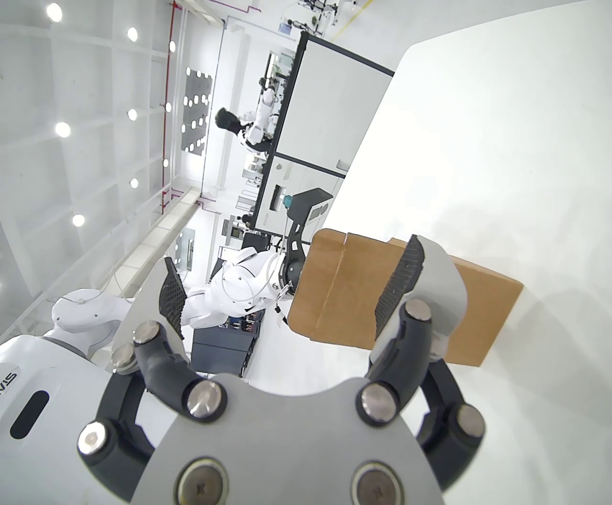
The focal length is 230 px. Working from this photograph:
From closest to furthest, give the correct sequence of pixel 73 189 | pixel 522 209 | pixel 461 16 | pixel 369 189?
pixel 522 209
pixel 369 189
pixel 461 16
pixel 73 189

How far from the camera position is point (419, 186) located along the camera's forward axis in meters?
0.333

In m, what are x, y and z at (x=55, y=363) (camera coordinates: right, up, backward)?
(-0.405, -0.201, -0.347)

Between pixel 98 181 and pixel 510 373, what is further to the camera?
pixel 98 181

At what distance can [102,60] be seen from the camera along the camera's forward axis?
11.978 feet

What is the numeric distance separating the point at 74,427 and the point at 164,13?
741.2 cm

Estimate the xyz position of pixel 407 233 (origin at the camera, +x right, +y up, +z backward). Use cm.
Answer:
(15.7, 1.4, -33.3)

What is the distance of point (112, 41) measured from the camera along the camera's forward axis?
3602 millimetres

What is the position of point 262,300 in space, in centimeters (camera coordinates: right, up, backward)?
(-6.1, -9.3, -37.1)

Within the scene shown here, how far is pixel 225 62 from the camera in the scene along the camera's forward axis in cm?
552.7

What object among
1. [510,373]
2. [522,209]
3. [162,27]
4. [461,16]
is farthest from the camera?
[162,27]

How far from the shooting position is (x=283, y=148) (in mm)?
827

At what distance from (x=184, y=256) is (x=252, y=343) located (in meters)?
3.566

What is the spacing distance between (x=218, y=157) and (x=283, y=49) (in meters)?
3.157

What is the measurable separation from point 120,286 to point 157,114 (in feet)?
13.709

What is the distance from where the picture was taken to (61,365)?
0.352m

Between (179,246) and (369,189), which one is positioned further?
(179,246)

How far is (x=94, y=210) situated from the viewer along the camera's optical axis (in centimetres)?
428.4

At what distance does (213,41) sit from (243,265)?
23.816 ft

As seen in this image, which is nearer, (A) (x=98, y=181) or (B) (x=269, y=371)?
(B) (x=269, y=371)

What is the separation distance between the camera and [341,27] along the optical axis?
3779 millimetres

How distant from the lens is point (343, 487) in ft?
0.145

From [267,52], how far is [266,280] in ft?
22.647
